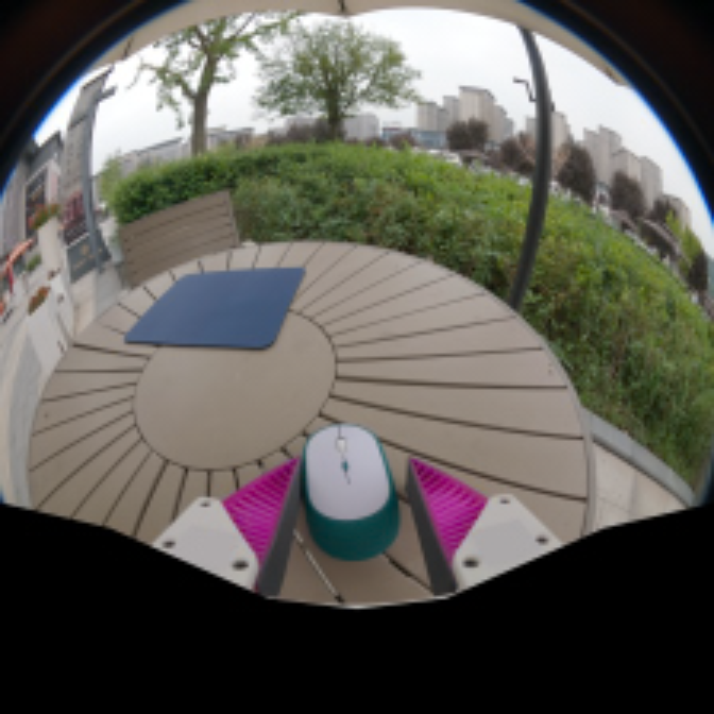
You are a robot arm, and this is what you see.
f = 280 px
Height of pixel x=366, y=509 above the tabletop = 2.3 in.
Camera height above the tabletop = 7.6 in.
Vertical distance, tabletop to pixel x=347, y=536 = 1.7 in.
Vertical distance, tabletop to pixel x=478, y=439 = 0.0 in.
